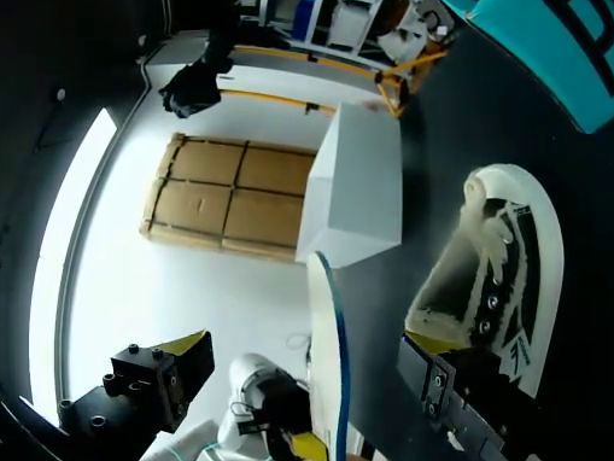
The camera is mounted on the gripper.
### Estimate the true distance between the shoe at (x=498, y=275) and the surface at (x=99, y=270). Answer in mm. A rough figure will do. Number only.
2125

### How big is the depth gap between the surface at (x=367, y=115) and the shoe at (x=498, y=275) in mm? A rough figure will do. Number only.
367

### Is the surface at (x=285, y=332) more remote from the camera than the surface at (x=437, y=243)? Reply YES or NO.
YES.

### From the camera, how far is the surface at (x=99, y=270) in mm? A rough figure will do. Number only.
1415

### What is the depth value of the surface at (x=356, y=439) in mm? A rough figure will do. Number only.
1353

